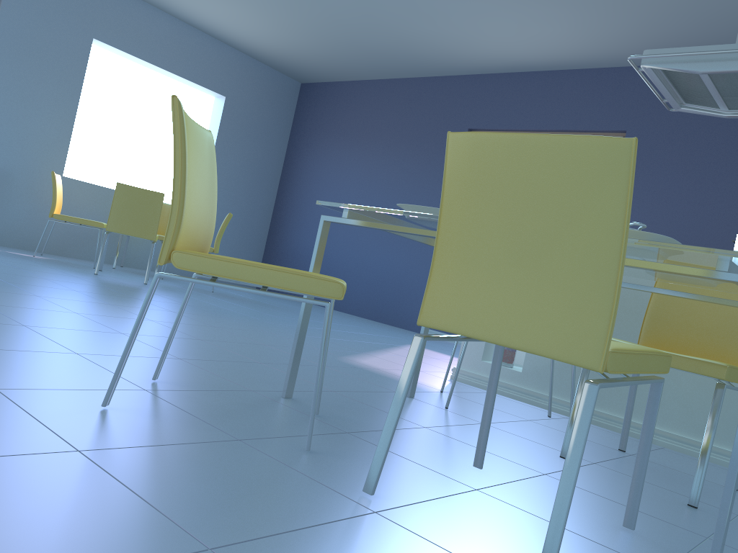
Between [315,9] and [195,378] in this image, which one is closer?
[195,378]

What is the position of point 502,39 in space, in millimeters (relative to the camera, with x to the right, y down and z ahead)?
(1071, -1896, 5118)

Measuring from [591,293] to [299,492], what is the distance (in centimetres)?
61

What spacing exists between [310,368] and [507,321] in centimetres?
155

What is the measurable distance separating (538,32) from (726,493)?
14.4 ft

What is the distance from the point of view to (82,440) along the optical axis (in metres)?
1.16

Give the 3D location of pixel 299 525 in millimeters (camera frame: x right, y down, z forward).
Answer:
(-108, 387, 991)

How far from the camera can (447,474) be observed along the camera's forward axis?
57.3 inches

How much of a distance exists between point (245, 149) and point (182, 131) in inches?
234

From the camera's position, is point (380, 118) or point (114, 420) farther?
point (380, 118)

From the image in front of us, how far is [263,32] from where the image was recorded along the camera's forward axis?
20.1ft

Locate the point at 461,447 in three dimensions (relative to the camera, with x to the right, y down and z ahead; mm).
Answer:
(254, 470, 1755)

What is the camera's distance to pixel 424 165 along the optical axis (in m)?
6.25

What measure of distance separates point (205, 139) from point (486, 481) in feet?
3.61

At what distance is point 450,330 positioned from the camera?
117 centimetres

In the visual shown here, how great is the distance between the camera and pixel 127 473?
105cm

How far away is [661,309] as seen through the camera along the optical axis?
7.04 ft

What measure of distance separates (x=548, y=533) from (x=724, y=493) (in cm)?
39

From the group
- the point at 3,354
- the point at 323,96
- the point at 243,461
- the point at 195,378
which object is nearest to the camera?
the point at 243,461

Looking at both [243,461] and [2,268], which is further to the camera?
[2,268]

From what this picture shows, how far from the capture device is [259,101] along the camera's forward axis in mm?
7182

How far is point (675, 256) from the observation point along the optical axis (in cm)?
132

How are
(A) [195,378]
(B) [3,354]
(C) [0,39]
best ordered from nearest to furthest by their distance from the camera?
(B) [3,354] < (A) [195,378] < (C) [0,39]
